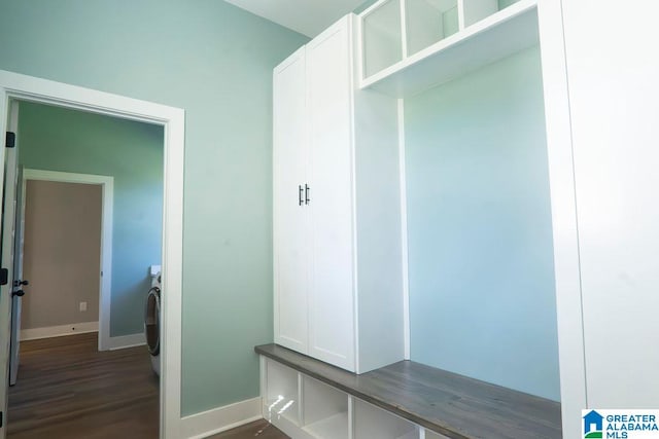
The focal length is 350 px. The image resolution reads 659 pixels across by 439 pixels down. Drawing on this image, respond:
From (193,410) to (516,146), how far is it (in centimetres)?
241

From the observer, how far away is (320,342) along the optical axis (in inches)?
84.3

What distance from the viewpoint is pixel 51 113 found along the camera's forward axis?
4.10 meters

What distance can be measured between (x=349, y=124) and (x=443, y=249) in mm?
885

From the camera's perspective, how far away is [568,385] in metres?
1.14

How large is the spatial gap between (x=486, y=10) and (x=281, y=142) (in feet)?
4.84

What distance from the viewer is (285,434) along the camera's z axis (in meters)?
2.26

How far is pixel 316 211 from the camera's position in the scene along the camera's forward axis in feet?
7.28

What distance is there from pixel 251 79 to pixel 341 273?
1.61 meters

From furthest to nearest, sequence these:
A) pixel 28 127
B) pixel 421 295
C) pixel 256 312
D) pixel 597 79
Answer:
pixel 28 127 > pixel 256 312 > pixel 421 295 > pixel 597 79

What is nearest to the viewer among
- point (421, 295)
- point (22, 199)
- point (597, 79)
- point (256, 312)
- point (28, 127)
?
point (597, 79)

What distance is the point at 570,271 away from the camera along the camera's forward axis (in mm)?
1151

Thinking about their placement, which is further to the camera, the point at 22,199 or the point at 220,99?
the point at 22,199

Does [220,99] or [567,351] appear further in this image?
[220,99]

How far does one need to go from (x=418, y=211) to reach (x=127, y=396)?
2.76 meters

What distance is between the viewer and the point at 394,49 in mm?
2174

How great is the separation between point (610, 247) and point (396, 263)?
3.87ft

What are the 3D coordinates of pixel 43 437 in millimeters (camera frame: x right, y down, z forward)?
(-1862, 1422, 2305)

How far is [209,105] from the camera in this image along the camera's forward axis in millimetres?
2414

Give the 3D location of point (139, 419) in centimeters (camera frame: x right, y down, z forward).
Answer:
(-134, 141, 249)

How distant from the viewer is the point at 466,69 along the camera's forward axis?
1.88m

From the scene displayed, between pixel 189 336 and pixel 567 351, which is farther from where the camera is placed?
pixel 189 336

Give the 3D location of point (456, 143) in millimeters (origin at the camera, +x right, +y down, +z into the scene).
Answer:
(709, -425, 1974)
